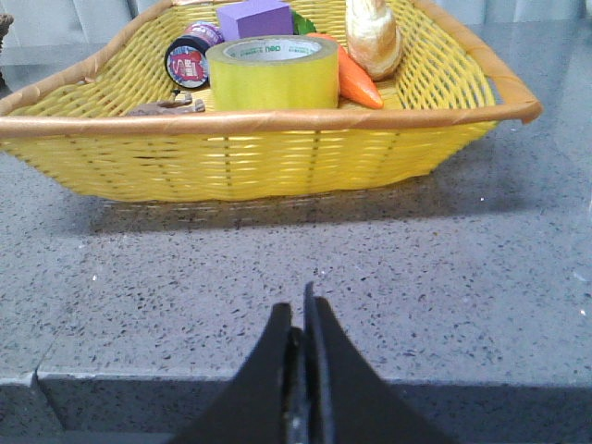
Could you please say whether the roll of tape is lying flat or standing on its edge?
Lying flat
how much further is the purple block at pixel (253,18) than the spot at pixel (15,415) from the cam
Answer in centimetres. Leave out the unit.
26.3
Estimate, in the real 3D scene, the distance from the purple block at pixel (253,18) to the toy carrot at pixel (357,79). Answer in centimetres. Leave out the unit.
13.7
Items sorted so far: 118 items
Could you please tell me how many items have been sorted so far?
118 items
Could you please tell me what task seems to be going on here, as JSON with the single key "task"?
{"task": "picking items from a basket or placing them into it"}
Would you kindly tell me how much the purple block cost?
I can't tell the purple block's price from a photo.
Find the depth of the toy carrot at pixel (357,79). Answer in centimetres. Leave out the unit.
39.4
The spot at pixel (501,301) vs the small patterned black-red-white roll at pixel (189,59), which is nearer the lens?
spot at pixel (501,301)
